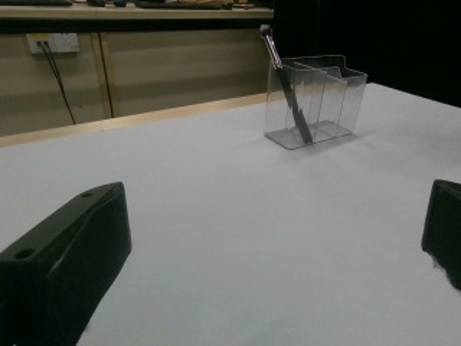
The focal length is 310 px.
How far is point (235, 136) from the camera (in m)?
0.429
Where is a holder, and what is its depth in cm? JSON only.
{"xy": [314, 101], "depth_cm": 38.1}
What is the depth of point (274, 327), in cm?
18.8
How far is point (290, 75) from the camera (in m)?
0.365
